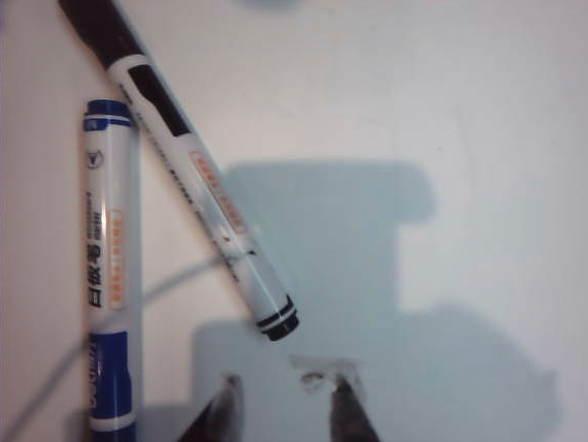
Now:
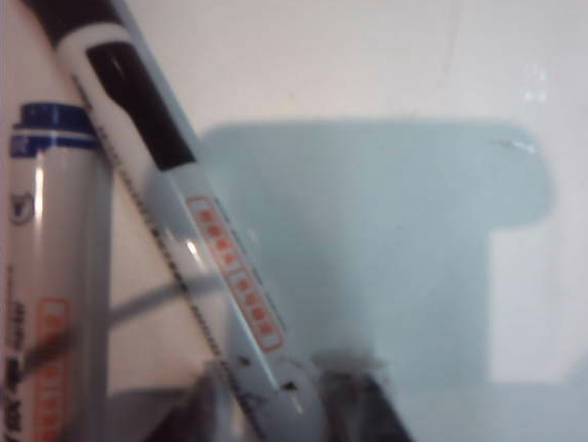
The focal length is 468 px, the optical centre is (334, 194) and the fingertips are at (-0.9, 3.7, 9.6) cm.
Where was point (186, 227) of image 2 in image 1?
[189, 168]
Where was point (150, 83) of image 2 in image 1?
[163, 88]
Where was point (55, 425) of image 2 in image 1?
[119, 281]
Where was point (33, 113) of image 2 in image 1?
[96, 105]
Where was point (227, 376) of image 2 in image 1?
[217, 249]
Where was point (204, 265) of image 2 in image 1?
[201, 188]
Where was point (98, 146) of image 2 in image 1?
[133, 124]
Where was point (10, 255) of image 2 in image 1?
[89, 186]
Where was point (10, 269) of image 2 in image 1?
[89, 194]
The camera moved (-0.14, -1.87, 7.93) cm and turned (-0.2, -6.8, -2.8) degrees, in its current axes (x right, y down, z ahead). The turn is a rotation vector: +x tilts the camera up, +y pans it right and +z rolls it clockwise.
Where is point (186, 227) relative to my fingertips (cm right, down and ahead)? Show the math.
In image 1: (189, 168)
Lens distortion: small
With the camera's turn undone = (189, 168) rotated by (0.2, 6.8, 2.8) degrees = (249, 162)
Disparity in y = 162 - 227 = -65 px
Pixels from centre = 162 - 194 = -32 px
Depth = (focal length * move down - pixels from centre * move ahead) / disparity = (468 * (-1.87) - (-32) * 7.93) / (-65) = (-875.16 - (-253.76)) / (-65) = -621.4 / (-65) = 9.6 cm
Right of the camera = (x - centre x) * depth / focal length = (186 - 334) * 9.6 / 468 = -3.0 cm
Down from the camera = (y - centre y) * depth / focal length = (227 - 194) * 9.6 / 468 = 0.7 cm
From the fingertips = (right, down, depth) - fingertips = (-3.0, 0.7, 9.6) - (-0.9, 3.7, 9.6) = (-2.1, -3.0, 0.0) cm
Between the fingers? no
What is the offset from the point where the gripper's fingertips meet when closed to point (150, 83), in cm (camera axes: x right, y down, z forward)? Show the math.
In image 1: (163, 88)
Lens distortion: small
With the camera's turn undone = (163, 88) rotated by (0.2, 6.8, 2.8) degrees = (229, 83)
Disparity in x = 229 - 150 = 79 px
Pixels from centre = 229 - 334 = -105 px
Depth = (focal length * move right - pixels from centre * move ahead) / disparity = (468 * (-0.14) - (-105) * 7.93) / 79 = (-65.52 - (-832.65)) / 79 = 767.13 / 79 = 9.7 cm
Right of the camera = (x - centre x) * depth / focal length = (150 - 334) * 9.7 / 468 = -3.8 cm
Down from the camera = (y - centre y) * depth / focal length = (83 - 194) * 9.7 / 468 = -2.3 cm
From the fingertips = (right, down, depth) - fingertips = (-3.8, -2.3, 9.7) - (-0.9, 3.7, 9.6) = (-2.9, -6.0, 0.1) cm
Between the fingers? no
